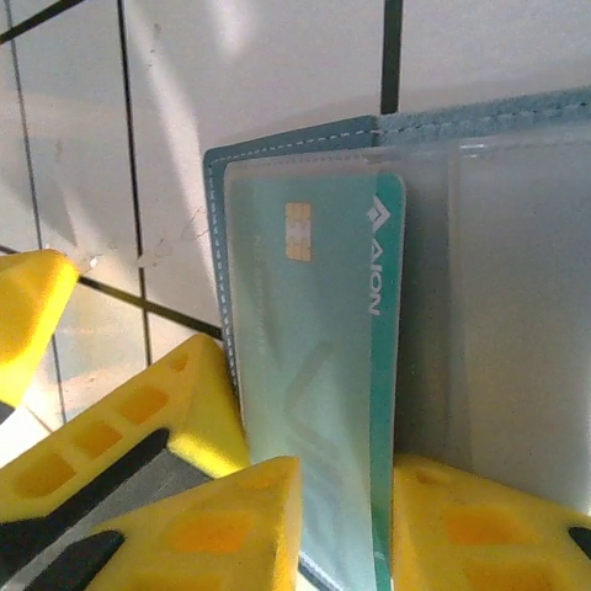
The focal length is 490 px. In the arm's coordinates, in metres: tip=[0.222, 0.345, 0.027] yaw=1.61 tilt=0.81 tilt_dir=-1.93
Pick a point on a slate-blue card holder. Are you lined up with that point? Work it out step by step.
Slate-blue card holder: at (576, 346)
Spot straight below the gripper: (340, 480)
Error right in the image ≈ 0.037 m
Error up in the image ≈ 0.031 m
Image right, in the arm's axes = (cos(yaw), sin(yaw)) = (cos(1.61), sin(1.61)) = (-0.039, 0.999)
Image up, in the arm's axes = (-sin(yaw), cos(yaw)) = (-0.999, -0.039)
Move = error right × image right + error up × image up = 0.037 × (-0.039, 0.999) + 0.031 × (-0.999, -0.039) = (-0.032, 0.036) m
Target = tip + move = (0.222, 0.345) + (-0.032, 0.036) = (0.190, 0.381) m
Length of the move = √((-0.032)² + 0.036²) = 0.048 m
Lined up (within 0.02 m)? 0.048 ≥ 0.02, so no
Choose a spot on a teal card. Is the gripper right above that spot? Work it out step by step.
Teal card: at (319, 371)
Spot straight below the gripper: (340, 480)
Error right in the image ≈ -0.003 m
Error up in the image ≈ 0.021 m
Image right, in the arm's axes = (cos(yaw), sin(yaw)) = (cos(1.61), sin(1.61)) = (-0.039, 0.999)
Image up, in the arm's axes = (-sin(yaw), cos(yaw)) = (-0.999, -0.039)
Move = error right × image right + error up × image up = -0.003 × (-0.039, 0.999) + 0.021 × (-0.999, -0.039) = (-0.021, -0.004) m
Target = tip + move = (0.222, 0.345) + (-0.021, -0.004) = (0.201, 0.341) m
Length of the move = √((-0.021)² + (-0.004)²) = 0.021 m
Lined up (within 0.02 m)? 0.021 ≥ 0.02, so no
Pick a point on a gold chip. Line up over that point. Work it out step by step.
Gold chip: at (298, 232)
Spot straight below the gripper: (340, 480)
Error right in the image ≈ -0.006 m
Error up in the image ≈ 0.046 m
Image right, in the arm's axes = (cos(yaw), sin(yaw)) = (cos(1.61), sin(1.61)) = (-0.039, 0.999)
Image up, in the arm's axes = (-sin(yaw), cos(yaw)) = (-0.999, -0.039)
Move = error right × image right + error up × image up = -0.006 × (-0.039, 0.999) + 0.046 × (-0.999, -0.039) = (-0.046, -0.008) m
Target = tip + move = (0.222, 0.345) + (-0.046, -0.008) = (0.176, 0.337) m
Length of the move = √((-0.046)² + (-0.008)²) = 0.047 m
Lined up before the move (within 0.02 m)? 0.047 ≥ 0.02, so no
